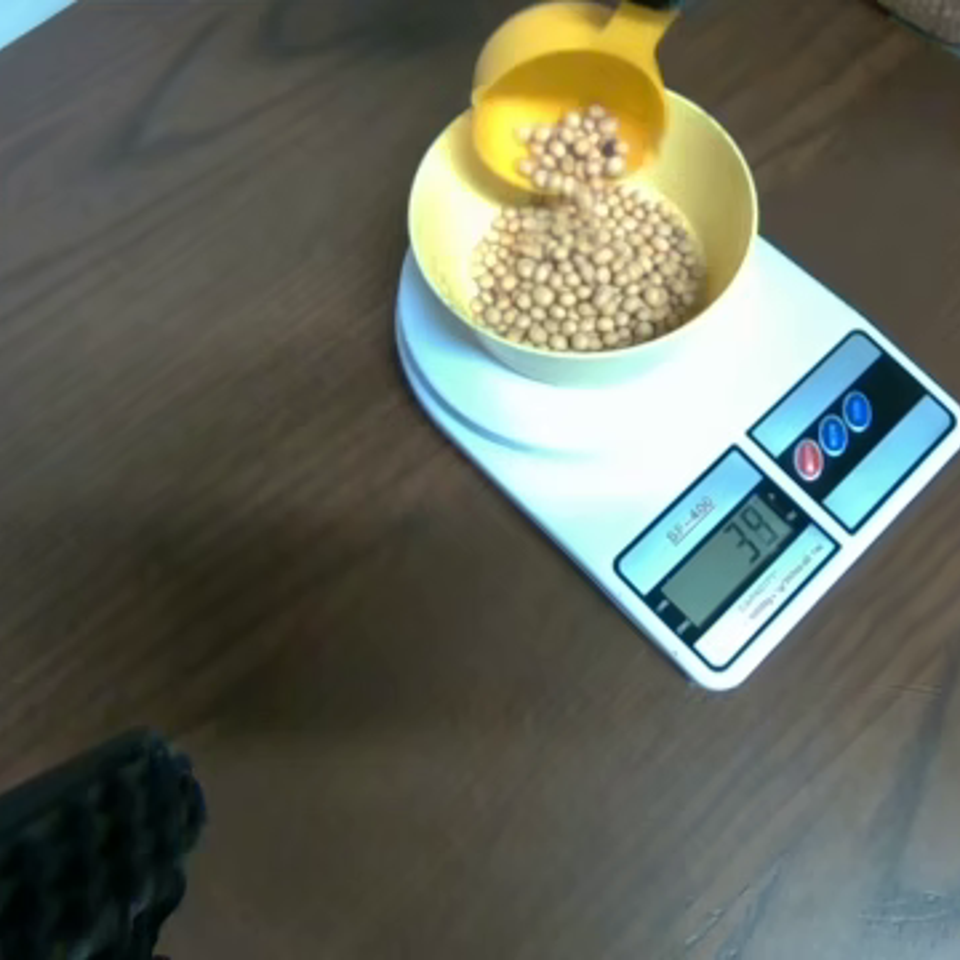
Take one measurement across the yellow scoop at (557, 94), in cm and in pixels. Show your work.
Real size ≈ 6.1 cm
Opposite edges: (473, 94), (665, 94)
Size in pixels = 665 - 473 = 192 px
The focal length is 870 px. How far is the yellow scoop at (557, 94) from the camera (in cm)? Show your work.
Distance = focal length * real size / size in pixels = 870 * 6.1 / 192 = 27.6 cm
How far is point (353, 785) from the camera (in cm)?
30.2
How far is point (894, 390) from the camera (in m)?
0.340
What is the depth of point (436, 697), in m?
0.313
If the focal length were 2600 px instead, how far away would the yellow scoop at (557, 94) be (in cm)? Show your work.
Distance = focal length * real size / size in pixels = 2600 * 6.1 / 192 = 82.6 cm
